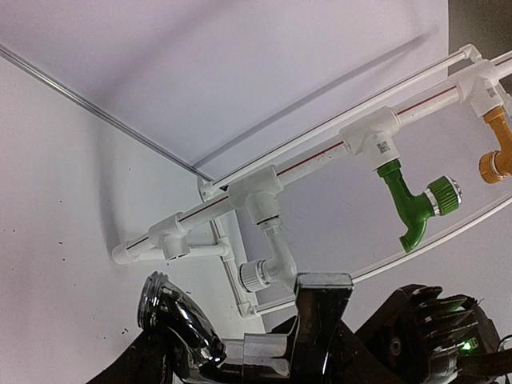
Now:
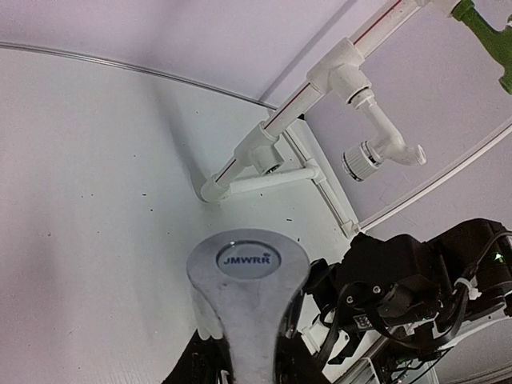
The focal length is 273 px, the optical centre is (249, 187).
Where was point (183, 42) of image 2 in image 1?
[139, 95]
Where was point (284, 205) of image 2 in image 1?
[187, 277]
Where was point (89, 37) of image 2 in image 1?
[56, 60]
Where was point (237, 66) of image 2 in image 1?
[181, 131]
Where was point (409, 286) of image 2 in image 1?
moved
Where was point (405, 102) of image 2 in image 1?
[329, 202]
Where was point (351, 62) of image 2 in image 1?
[269, 191]
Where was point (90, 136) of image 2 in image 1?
[26, 169]
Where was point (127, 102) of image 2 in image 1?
[69, 143]
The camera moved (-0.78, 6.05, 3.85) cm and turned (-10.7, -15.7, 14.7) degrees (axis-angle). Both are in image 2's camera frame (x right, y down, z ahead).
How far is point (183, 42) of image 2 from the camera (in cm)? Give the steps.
In image 1: (139, 95)
Lens distortion: too large to triangulate
Depth by eye: about 55.2 cm
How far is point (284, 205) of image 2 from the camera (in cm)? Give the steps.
In image 1: (187, 277)
Lens distortion: too large to triangulate
Depth by eye: about 58.0 cm
